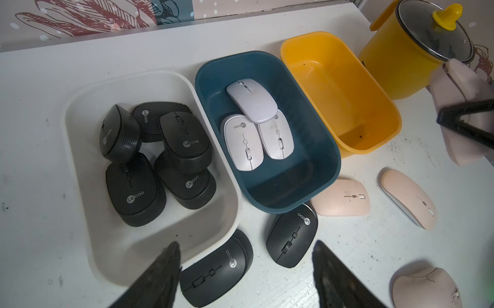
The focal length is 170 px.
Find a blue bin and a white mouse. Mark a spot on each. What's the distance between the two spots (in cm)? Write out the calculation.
Blue bin: at (287, 181), depth ≈ 30.0 cm
White mouse: at (239, 131), depth ≈ 28.2 cm
Gap across the image ≈ 11.4 cm
Depth gap = 30.0 - 28.2 = 1.8 cm
Distance = sqrt(gap across the image^2 + depth gap^2) = sqrt(11.4^2 + 1.8^2) = 11.5 cm
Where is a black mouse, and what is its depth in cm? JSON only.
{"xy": [136, 189], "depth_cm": 22.3}
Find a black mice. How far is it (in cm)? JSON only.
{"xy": [292, 233], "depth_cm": 24.7}
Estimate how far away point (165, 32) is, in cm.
37.4
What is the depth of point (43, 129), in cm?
26.0
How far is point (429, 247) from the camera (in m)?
0.311
